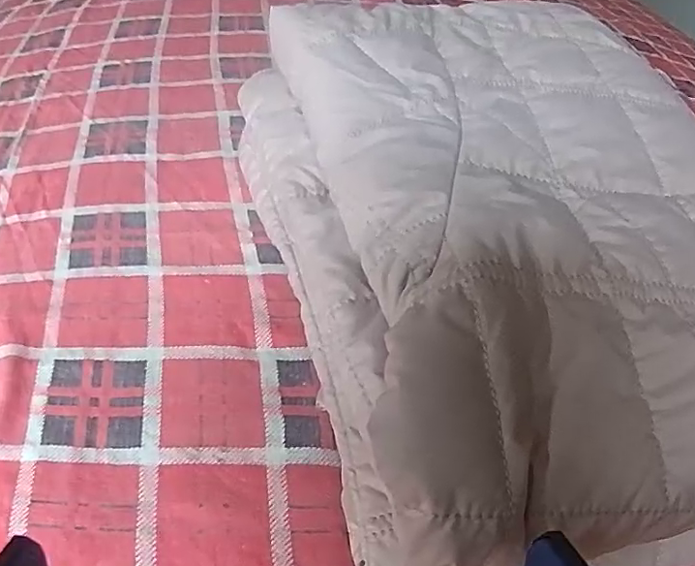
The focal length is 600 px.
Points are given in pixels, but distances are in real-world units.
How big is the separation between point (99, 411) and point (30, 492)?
4.3 cm

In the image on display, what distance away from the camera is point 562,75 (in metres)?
0.248

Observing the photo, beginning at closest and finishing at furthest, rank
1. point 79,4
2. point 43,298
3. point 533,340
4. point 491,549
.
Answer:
1. point 491,549
2. point 533,340
3. point 43,298
4. point 79,4

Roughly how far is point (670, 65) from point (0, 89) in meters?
0.688

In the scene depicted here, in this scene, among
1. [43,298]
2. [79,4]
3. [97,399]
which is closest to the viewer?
[97,399]

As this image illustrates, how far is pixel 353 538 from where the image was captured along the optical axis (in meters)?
0.188

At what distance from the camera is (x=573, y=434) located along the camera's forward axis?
138mm

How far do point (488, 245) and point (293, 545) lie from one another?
0.117m

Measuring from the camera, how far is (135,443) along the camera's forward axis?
0.209 meters

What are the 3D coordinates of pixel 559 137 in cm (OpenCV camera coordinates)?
(8.2, -5.8, 21.6)

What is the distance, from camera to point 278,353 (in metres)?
0.247

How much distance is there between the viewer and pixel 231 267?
28.1 centimetres

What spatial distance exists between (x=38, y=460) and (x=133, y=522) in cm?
4.8

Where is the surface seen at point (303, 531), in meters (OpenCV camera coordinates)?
(-0.014, 0.085, 0.191)

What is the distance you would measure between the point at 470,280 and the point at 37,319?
19.7 centimetres

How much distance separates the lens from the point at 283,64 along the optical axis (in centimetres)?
25.6

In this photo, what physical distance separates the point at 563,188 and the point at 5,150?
343 mm

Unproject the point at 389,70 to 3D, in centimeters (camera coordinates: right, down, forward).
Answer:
(1.9, -8.9, 23.8)

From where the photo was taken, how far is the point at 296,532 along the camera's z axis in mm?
191

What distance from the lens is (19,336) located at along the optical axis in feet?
0.782

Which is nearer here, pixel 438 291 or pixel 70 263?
pixel 438 291

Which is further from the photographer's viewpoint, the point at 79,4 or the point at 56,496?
the point at 79,4

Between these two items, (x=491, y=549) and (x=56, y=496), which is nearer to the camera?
(x=491, y=549)
